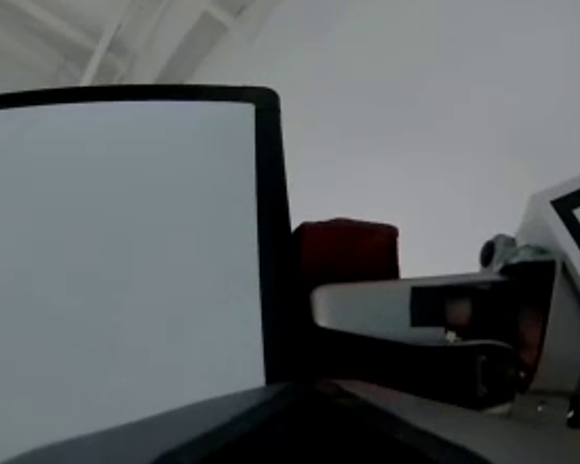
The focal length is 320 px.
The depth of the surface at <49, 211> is 18.5cm.
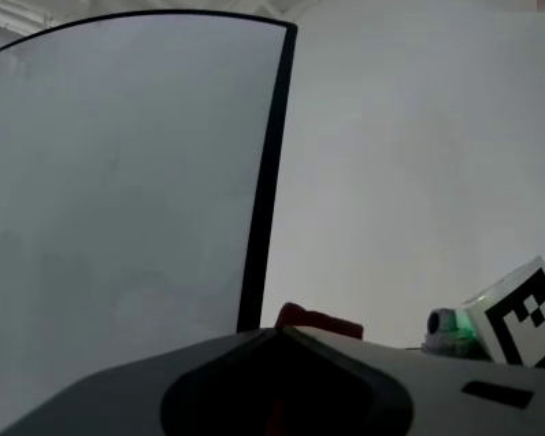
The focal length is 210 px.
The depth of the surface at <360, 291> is 44.5cm.
